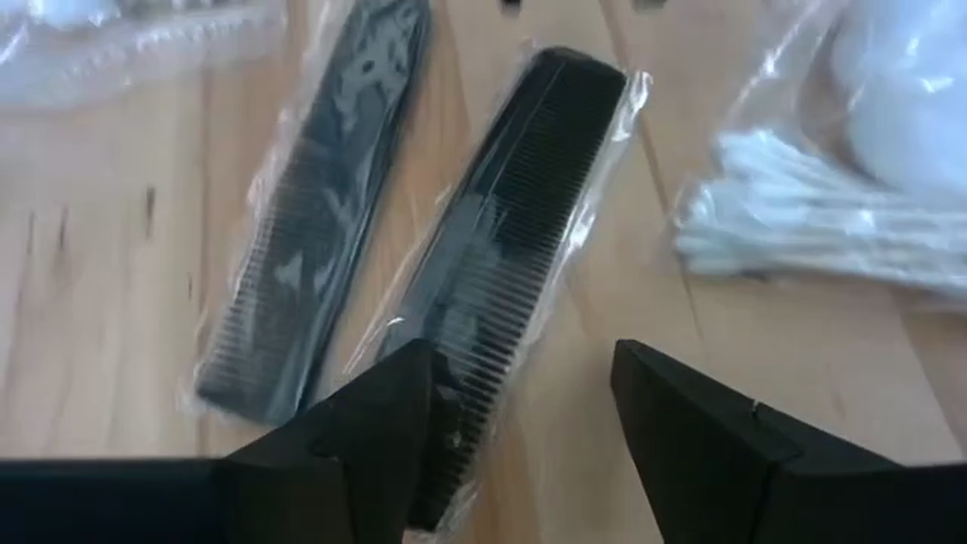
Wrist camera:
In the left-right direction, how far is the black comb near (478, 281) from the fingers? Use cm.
1.2 centimetres left
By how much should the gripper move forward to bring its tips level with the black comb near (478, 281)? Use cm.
1.6 centimetres
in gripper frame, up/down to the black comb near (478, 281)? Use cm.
1.3 centimetres up
